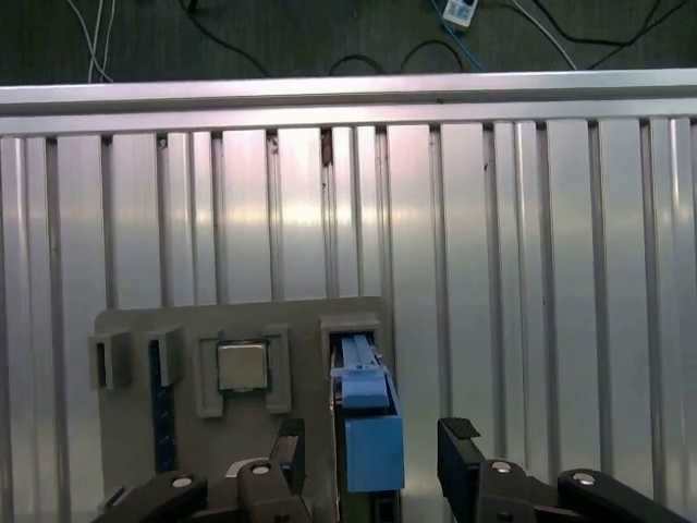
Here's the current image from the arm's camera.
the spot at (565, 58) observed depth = 1.189 metres
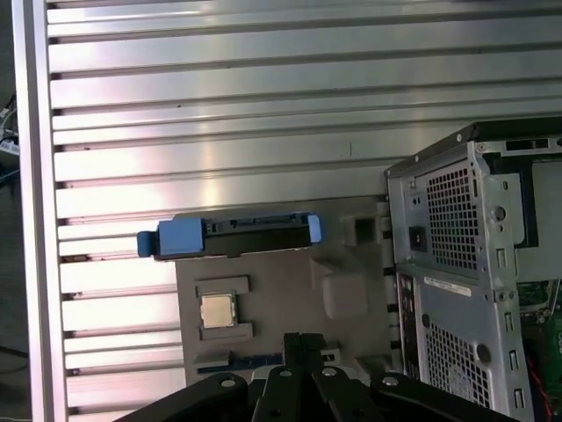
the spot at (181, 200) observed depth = 0.376 metres
